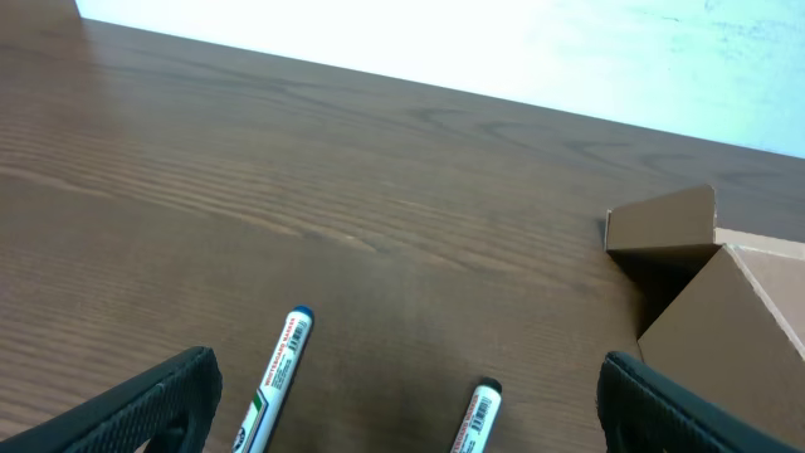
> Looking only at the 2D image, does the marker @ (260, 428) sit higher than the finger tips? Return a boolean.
False.
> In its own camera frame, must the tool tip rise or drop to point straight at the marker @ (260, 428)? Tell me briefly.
Down, in the image.
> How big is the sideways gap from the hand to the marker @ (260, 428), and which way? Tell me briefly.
My estimate is 3 in to the left.
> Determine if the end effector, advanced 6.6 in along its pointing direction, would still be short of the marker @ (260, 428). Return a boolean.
false
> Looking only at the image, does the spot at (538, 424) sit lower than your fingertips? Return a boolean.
True.
